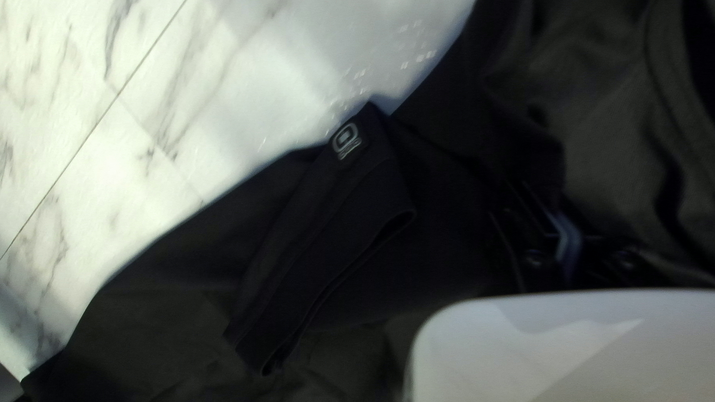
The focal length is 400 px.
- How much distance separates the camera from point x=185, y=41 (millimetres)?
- around 239 millimetres
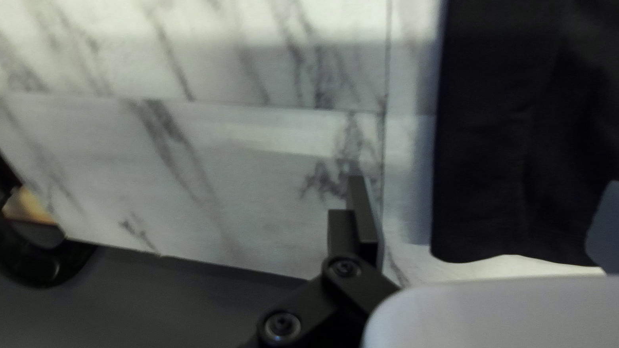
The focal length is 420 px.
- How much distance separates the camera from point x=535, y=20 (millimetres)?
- around 159 millimetres
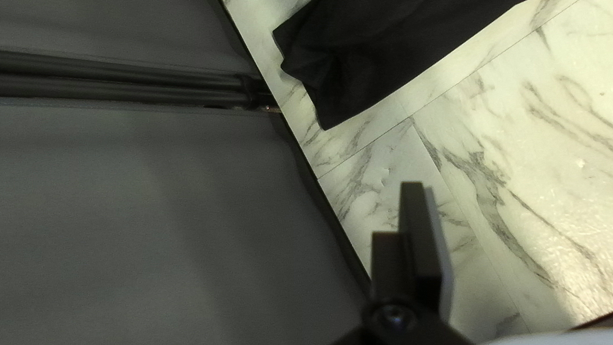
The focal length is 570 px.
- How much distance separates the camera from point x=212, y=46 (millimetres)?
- around 808 millimetres
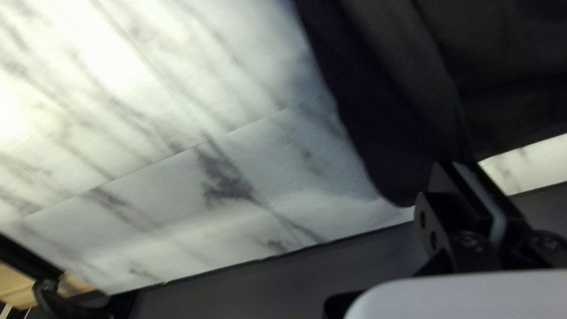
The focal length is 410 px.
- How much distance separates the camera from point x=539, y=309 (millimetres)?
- around 71 millimetres
